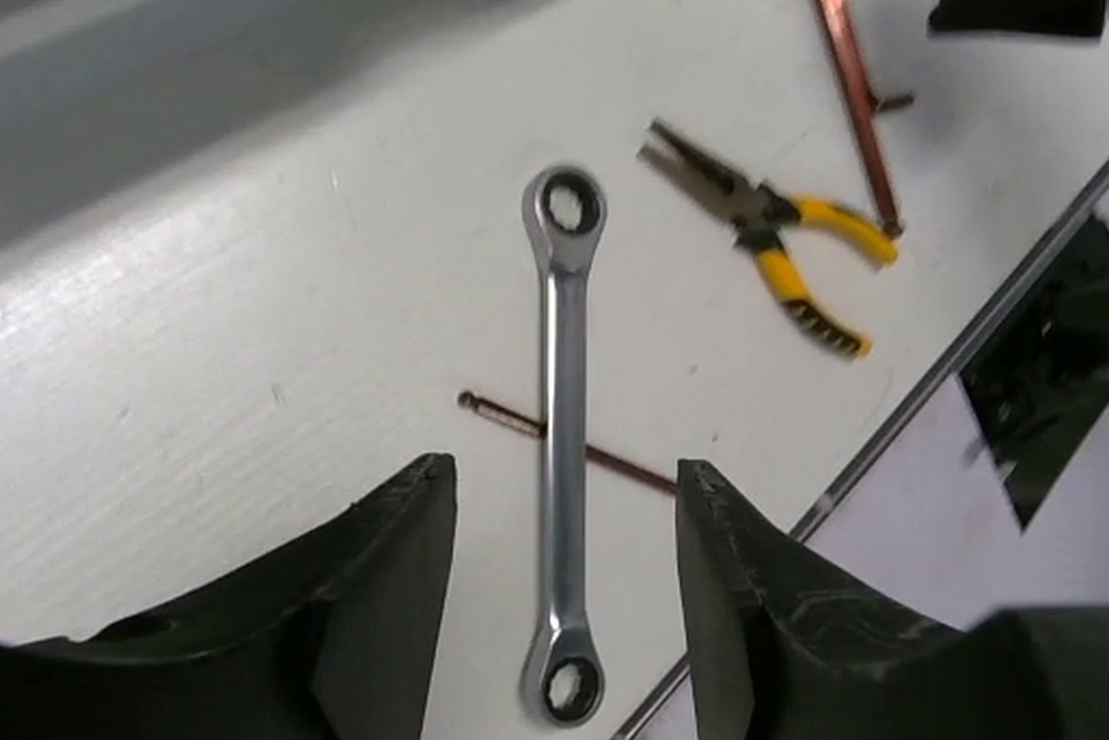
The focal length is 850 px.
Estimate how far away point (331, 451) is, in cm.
31.1
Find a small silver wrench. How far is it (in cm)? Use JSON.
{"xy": [562, 206], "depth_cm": 36.8}
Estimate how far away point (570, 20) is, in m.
0.37
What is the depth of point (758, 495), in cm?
41.8
